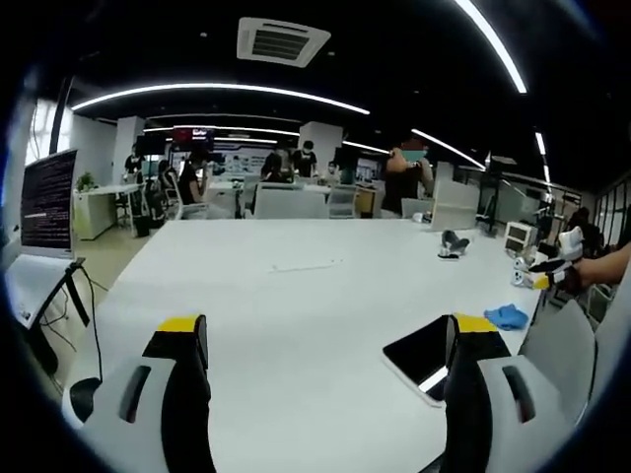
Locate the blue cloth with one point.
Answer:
[508,316]

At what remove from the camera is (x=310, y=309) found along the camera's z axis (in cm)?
46.3

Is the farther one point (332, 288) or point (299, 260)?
point (299, 260)

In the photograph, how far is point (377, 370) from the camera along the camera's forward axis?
0.295 m

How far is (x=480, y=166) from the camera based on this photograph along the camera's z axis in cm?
402.8

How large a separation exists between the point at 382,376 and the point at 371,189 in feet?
12.572

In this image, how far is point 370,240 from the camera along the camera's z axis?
1.051 metres

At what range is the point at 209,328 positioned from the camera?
345mm

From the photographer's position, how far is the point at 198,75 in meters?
2.206

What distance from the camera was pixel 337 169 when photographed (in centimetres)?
409.6

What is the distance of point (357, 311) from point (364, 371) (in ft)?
0.587

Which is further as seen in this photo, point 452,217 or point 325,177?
point 325,177

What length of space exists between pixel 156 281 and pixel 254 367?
0.418 meters

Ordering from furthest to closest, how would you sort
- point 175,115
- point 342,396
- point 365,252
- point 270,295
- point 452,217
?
point 175,115, point 452,217, point 365,252, point 270,295, point 342,396

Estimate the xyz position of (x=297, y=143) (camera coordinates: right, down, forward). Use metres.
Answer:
(-0.709, -2.317, 5.114)

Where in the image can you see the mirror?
(422,353)

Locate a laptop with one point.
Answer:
(44, 212)

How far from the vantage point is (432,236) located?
1220mm

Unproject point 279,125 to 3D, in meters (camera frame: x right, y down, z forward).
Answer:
(-1.155, -2.735, 4.814)

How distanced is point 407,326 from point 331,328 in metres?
0.174
